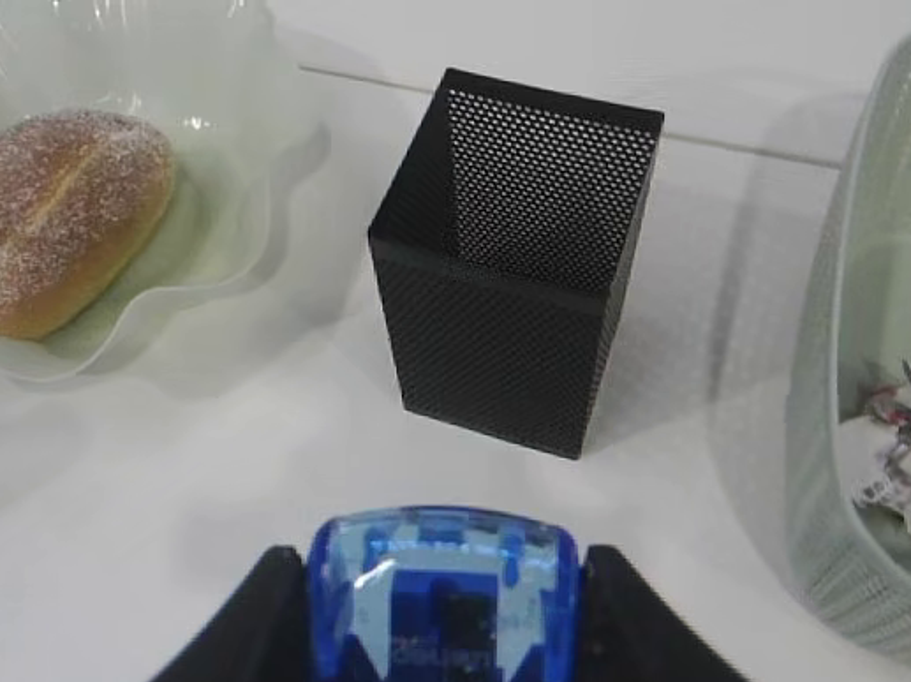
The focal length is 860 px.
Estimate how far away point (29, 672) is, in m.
0.305
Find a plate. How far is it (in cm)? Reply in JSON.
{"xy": [247, 106], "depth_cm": 38.8}
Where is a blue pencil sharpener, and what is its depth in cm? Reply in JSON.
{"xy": [444, 652], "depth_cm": 10.8}
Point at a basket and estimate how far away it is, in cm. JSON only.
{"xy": [862, 372], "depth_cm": 33.2}
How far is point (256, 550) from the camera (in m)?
0.320
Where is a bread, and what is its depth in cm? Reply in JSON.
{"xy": [50, 219], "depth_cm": 32.5}
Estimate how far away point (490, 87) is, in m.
0.277
